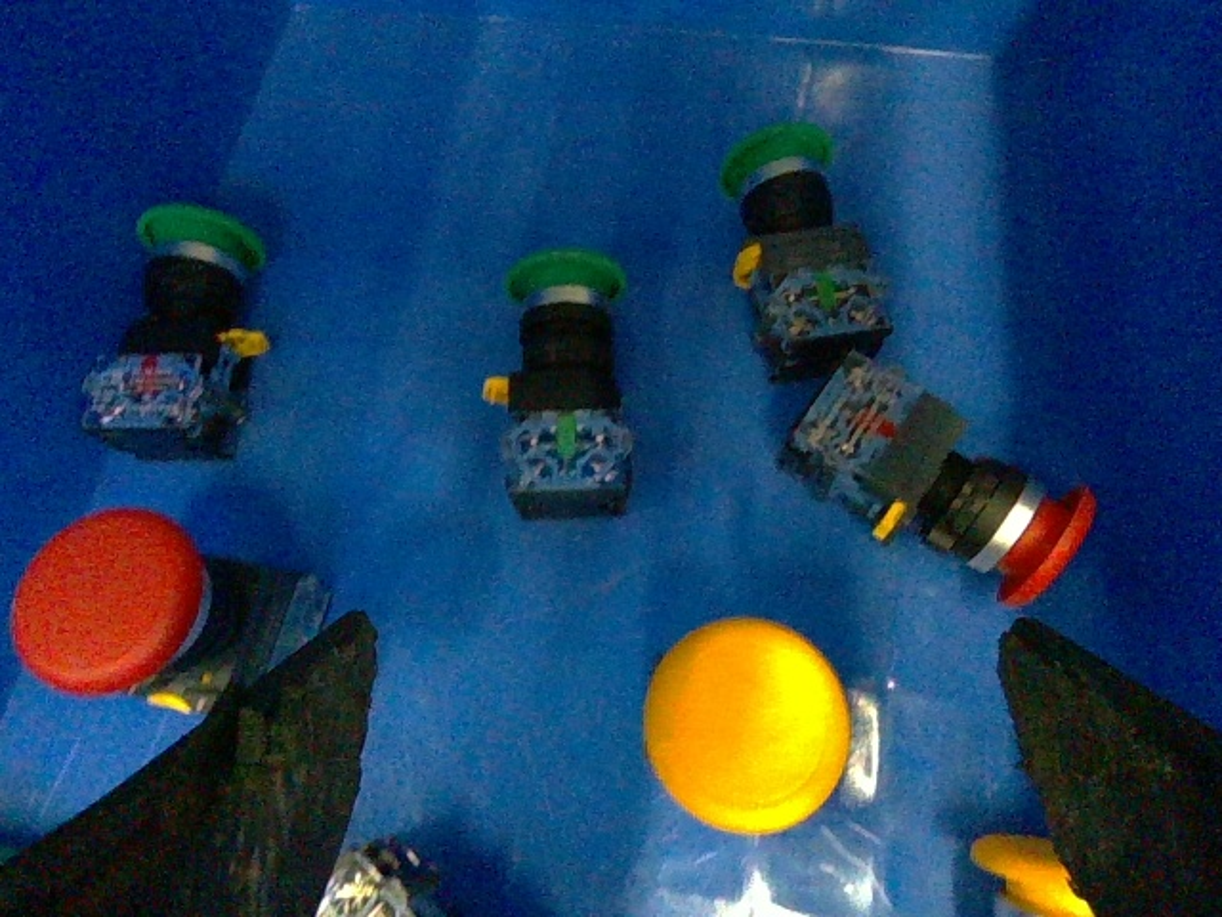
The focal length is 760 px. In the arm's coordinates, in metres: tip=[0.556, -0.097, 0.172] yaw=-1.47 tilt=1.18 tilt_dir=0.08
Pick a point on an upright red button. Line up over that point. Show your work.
Upright red button: at (105, 600)
Going straight down, the gripper lands at: (611, 832)
Offset right in the picture ≈ -0.110 m
Offset up in the picture ≈ 0.027 m
Picture right, in the arm's axes = (cos(yaw), sin(yaw)) = (cos(-1.47), sin(-1.47)) = (0.101, -0.995)
Picture up, in the arm's axes = (-sin(yaw), cos(yaw)) = (0.995, 0.101)
Move = offset right × picture right + offset up × picture up = -0.110 × (0.101, -0.995) + 0.027 × (0.995, 0.101) = (0.016, 0.112) m
Target = tip + move = (0.556, -0.097) + (0.016, 0.112) = (0.572, 0.015) m
Distance to move = √(0.016² + 0.112²) = 0.113 m
Lined up before the move (within 0.02 m)? 0.113 ≥ 0.02, so no
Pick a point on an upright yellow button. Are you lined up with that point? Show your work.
Upright yellow button: at (745, 723)
Going straight down, the gripper lands at: (611, 832)
Offset right in the picture ≈ 0.021 m
Offset up in the picture ≈ 0.004 m
Picture right, in the arm's axes = (cos(yaw), sin(yaw)) = (cos(-1.47), sin(-1.47)) = (0.101, -0.995)
Picture up, in the arm's axes = (-sin(yaw), cos(yaw)) = (0.995, 0.101)
Move = offset right × picture right + offset up × picture up = 0.021 × (0.101, -0.995) + 0.004 × (0.995, 0.101) = (0.006, -0.020) m
Target = tip + move = (0.556, -0.097) + (0.006, -0.020) = (0.562, -0.117) m
Distance to move = √(0.006² + (-0.020)²) = 0.021 m
Lined up (within 0.02 m)? 0.021 ≥ 0.02, so no
